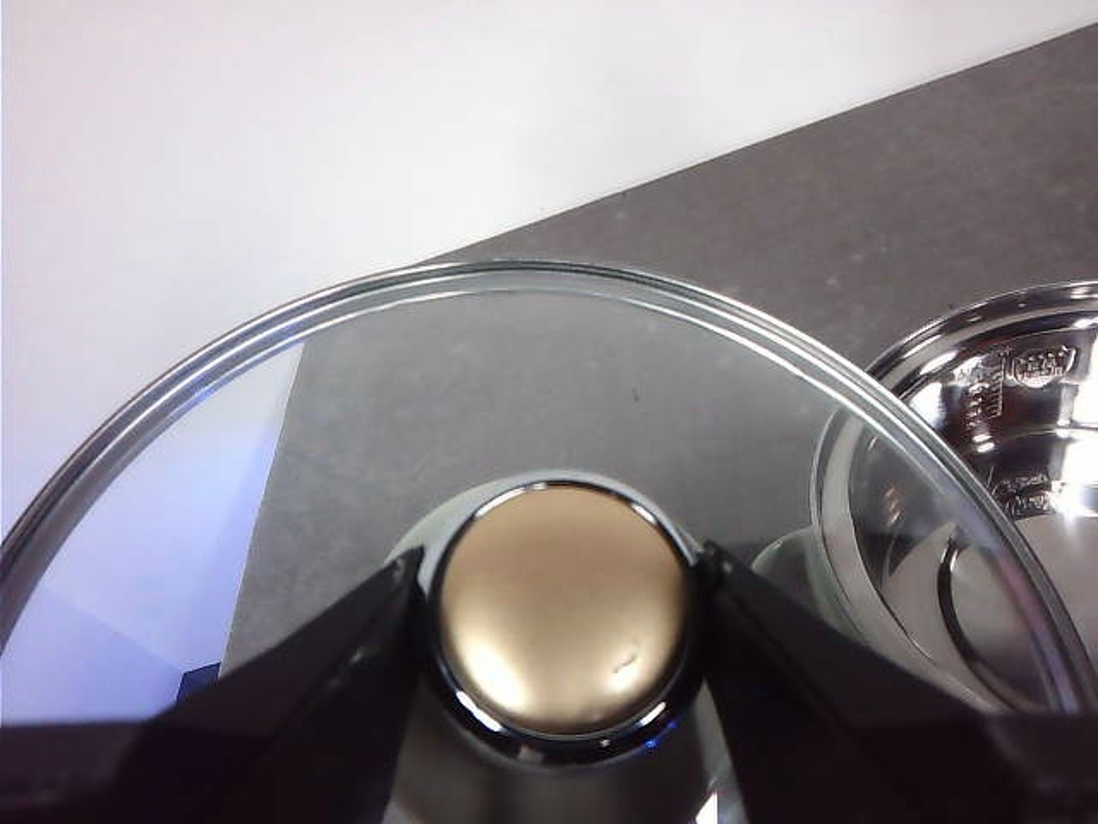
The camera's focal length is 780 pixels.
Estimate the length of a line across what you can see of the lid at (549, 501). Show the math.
True span ≈ 19.5 cm
Opposite edges: (33, 501), (994, 501)
Apparent span = 994 − 33 = 961 px
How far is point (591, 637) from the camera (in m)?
0.109
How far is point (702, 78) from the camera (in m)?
0.737
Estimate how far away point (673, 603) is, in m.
0.111
